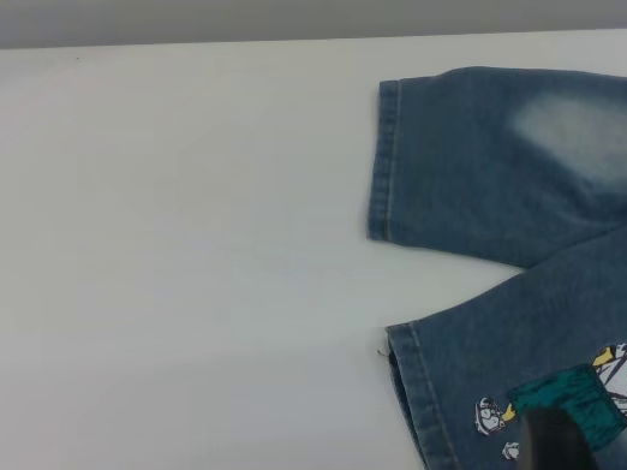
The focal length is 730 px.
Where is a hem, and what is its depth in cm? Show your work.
Position in the image: (414, 390)
Edges: (422, 460), (451, 449)
Size in the image = sqrt((451 - 422)**2 + (460 - 449)**2) = 31 px
Physical size ~ 1.9 cm
Depth = focal length * physical size / size in the image = 730 * 1.9 / 31 = 44.7 cm
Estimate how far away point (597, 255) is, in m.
0.538
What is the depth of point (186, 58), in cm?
66.8
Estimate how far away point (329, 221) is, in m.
0.559
